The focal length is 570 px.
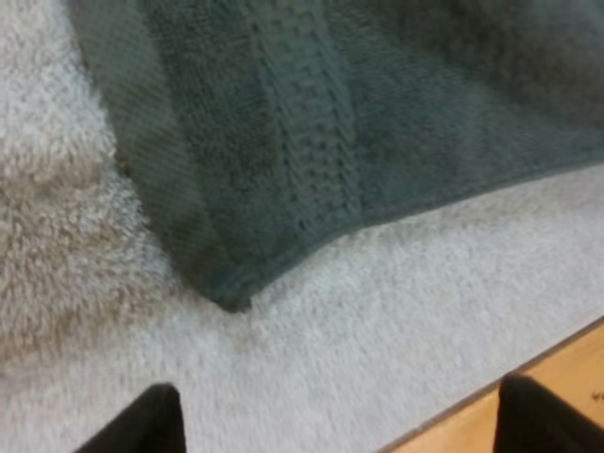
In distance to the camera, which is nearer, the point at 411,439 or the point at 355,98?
the point at 355,98

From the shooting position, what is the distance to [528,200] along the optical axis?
27.3 centimetres

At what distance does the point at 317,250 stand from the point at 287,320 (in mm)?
27

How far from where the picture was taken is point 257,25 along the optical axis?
0.559 ft

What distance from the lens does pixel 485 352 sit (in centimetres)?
28.3

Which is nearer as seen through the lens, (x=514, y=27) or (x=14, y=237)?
(x=14, y=237)

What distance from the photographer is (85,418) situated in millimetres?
169

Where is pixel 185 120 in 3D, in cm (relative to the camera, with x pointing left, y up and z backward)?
(3.7, 3.3, -16.4)

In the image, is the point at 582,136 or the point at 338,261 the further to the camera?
the point at 582,136

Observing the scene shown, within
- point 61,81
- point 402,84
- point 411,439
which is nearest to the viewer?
point 61,81

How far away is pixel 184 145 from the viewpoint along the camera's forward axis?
16.6cm

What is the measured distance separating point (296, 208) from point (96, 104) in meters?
0.071

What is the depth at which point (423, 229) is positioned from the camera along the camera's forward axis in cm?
23.6

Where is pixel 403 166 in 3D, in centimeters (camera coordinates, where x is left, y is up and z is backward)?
(-3.3, 2.7, -21.8)

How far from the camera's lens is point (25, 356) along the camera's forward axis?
15.5cm

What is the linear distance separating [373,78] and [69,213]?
0.108 meters

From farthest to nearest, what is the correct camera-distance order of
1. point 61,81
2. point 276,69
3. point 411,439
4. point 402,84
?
1. point 411,439
2. point 402,84
3. point 276,69
4. point 61,81

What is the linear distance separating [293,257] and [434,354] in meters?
0.099

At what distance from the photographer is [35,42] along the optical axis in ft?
0.455

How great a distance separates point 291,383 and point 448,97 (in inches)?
4.88

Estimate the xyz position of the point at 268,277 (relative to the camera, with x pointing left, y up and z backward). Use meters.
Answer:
(0.016, -0.014, -0.193)

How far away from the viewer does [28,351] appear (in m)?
0.155

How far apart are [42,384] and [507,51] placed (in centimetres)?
20.3
